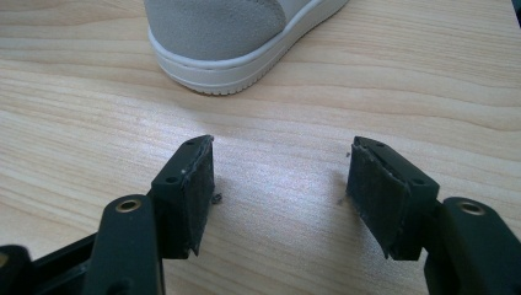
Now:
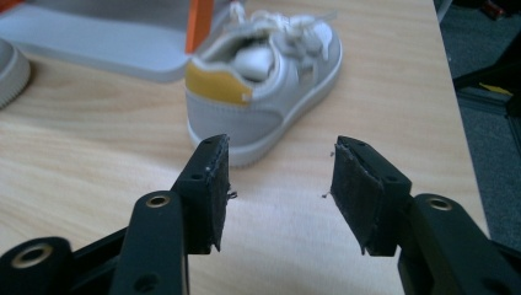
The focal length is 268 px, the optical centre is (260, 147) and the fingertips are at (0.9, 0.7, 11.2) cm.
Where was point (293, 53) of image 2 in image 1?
out of view
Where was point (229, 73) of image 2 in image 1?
out of view
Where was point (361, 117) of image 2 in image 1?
[389, 35]
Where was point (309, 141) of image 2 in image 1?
[318, 64]
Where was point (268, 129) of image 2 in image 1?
[264, 36]
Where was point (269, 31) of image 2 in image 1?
out of view
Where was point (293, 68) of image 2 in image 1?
out of view
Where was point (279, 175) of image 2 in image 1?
[279, 106]
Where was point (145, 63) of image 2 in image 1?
out of view
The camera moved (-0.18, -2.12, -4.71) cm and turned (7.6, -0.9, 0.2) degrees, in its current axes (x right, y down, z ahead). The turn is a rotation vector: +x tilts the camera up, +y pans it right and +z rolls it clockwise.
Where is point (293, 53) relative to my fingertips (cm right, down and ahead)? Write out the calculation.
In image 1: out of view, so can't triangulate
Depth by eye ≈ 16.8 cm
Right of the camera = (x - centre x) * depth / focal length = (293 - 260) * 16.8 / 268 = 2.1 cm
Down from the camera = (y - centre y) * depth / focal length = (53 - 147) * 16.8 / 268 = -5.9 cm
Offset = (right, down, depth) - fingertips = (2.1, -5.9, 16.8) - (0.9, 0.7, 11.2) = (1.2, -6.6, 5.6) cm
Between the fingers? no
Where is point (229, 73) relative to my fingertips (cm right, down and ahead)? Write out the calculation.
In image 1: out of view, so can't triangulate
Depth by eye ≈ 14.7 cm
Right of the camera = (x - centre x) * depth / focal length = (229 - 260) * 14.7 / 268 = -1.7 cm
Down from the camera = (y - centre y) * depth / focal length = (73 - 147) * 14.7 / 268 = -4.1 cm
Offset = (right, down, depth) - fingertips = (-1.7, -4.1, 14.7) - (0.9, 0.7, 11.2) = (-2.6, -4.8, 3.5) cm
Between the fingers? no
